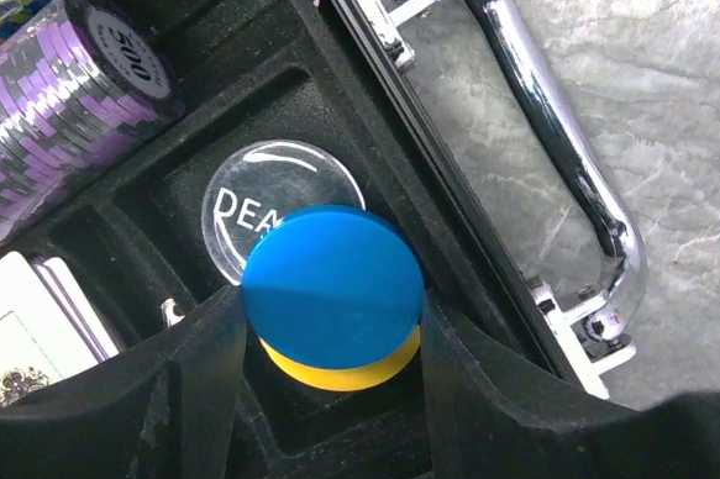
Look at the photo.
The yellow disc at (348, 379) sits 162 mm from the camera.
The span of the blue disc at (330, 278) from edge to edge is 48 mm.
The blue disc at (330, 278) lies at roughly 142 mm from the camera.
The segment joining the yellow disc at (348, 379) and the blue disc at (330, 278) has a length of 39 mm.
